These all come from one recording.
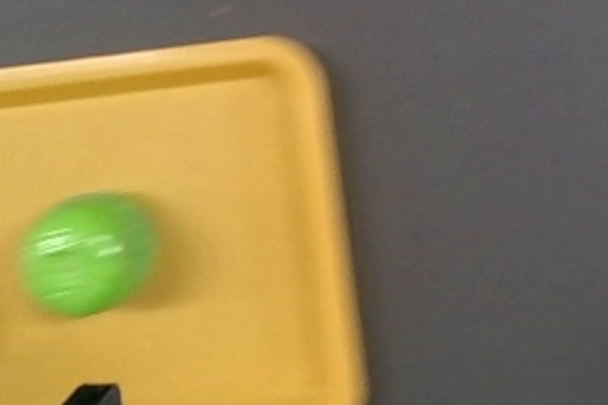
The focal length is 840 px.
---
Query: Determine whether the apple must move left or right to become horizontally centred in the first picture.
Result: Right.
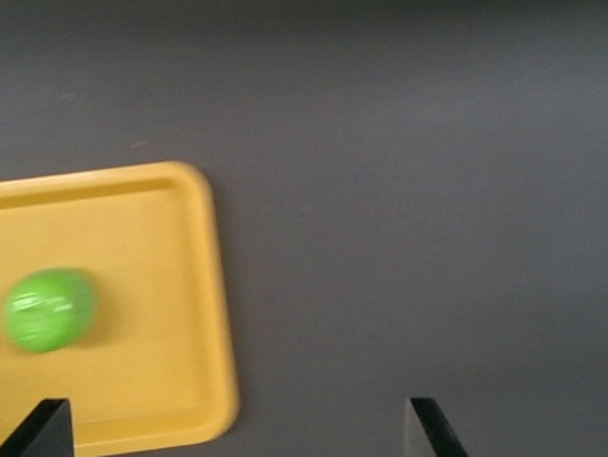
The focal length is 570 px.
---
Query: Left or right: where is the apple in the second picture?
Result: Left.
